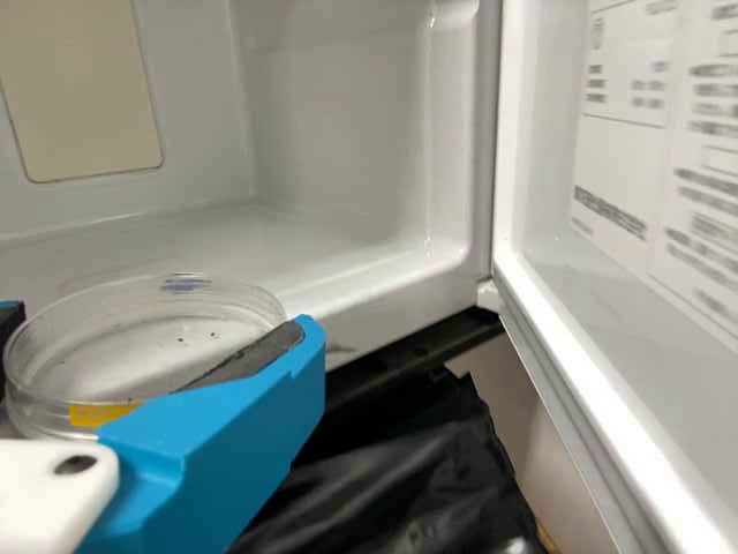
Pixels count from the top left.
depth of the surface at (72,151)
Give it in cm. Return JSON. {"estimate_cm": 38.9}
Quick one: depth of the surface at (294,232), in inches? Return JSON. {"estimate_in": 15.2}
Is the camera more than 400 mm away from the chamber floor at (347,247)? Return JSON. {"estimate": false}
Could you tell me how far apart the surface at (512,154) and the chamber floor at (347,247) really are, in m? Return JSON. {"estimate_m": 0.118}
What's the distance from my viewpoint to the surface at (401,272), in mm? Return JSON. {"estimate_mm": 285}
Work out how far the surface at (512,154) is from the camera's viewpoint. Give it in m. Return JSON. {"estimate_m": 0.286}
